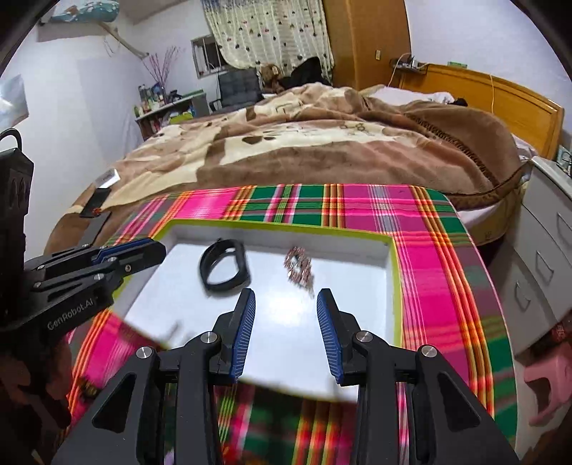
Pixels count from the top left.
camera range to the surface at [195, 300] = 21.1 centimeters
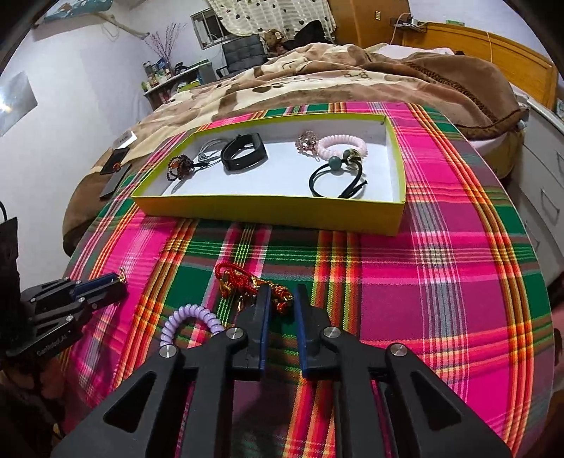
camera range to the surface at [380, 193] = 16.9 centimeters
